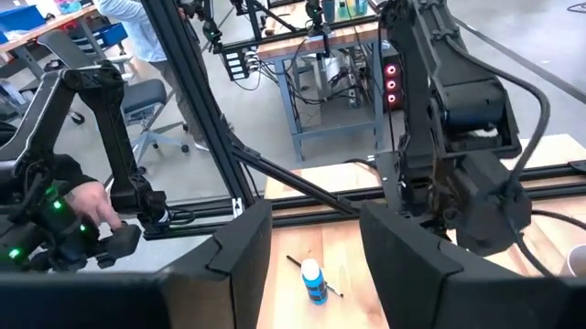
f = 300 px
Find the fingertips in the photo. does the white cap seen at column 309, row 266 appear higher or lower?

lower

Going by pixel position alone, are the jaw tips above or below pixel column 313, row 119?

below

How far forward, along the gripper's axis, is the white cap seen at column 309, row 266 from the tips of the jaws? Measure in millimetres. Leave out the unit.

295

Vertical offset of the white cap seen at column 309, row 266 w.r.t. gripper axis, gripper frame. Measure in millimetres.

down: 271

